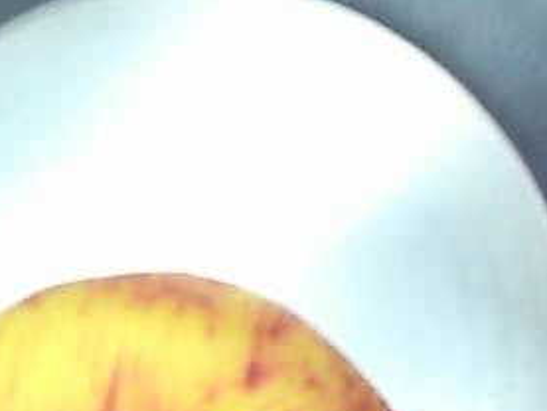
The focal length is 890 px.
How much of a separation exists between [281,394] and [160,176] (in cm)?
17.7

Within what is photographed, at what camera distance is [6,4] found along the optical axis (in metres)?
0.265

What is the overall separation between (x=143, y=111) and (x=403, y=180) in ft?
0.248

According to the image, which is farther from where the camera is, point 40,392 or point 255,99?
point 255,99

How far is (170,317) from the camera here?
0.293 feet

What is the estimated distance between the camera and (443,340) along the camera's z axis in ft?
0.813

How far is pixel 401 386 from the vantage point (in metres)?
0.249

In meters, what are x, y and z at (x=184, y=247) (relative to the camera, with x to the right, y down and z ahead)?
(-0.026, 0.012, 0.258)

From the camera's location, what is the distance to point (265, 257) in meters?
0.257

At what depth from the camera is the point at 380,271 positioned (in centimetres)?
25.3

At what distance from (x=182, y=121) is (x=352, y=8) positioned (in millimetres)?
59

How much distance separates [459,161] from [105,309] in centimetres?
17.2

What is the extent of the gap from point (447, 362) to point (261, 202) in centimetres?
6.7

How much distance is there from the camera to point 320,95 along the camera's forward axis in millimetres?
253

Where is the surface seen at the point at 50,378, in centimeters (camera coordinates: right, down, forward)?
(-2.1, 1.7, 8.3)

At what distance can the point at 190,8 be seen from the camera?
247mm

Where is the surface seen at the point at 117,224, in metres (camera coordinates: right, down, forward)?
(-0.045, 0.005, 0.257)

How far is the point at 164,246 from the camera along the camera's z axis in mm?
258

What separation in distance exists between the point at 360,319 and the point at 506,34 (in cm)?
9.1

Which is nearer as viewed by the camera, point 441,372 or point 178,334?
point 178,334
